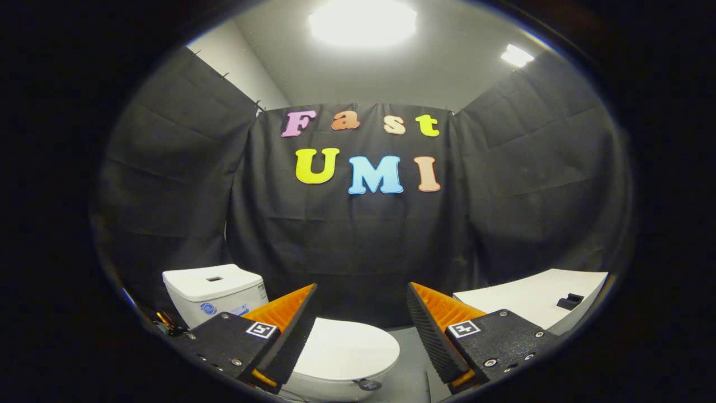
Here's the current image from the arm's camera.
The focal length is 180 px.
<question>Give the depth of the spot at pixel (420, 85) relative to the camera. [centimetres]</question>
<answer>183.1 centimetres.</answer>
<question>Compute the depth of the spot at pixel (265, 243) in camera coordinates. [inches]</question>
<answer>Maybe 43.0 inches.</answer>
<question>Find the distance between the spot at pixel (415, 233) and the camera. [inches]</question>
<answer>The depth is 45.8 inches.</answer>
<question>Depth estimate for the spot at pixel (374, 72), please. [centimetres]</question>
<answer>I'd estimate 169.1 centimetres.</answer>
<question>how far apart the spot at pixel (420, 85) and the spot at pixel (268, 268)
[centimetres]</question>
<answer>Close to 284.1 centimetres.</answer>
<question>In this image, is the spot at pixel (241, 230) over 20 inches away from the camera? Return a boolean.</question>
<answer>True</answer>
